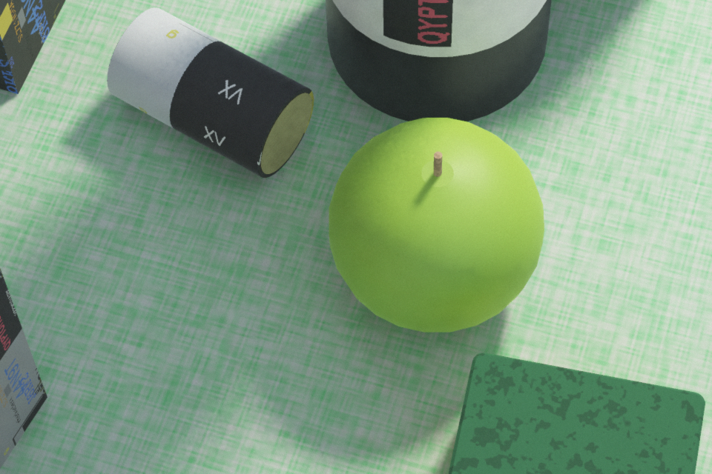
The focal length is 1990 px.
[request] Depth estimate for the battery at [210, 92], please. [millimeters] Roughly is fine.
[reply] 640 mm
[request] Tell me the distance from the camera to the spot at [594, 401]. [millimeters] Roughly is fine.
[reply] 578 mm
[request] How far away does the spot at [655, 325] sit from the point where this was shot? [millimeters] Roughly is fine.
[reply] 630 mm
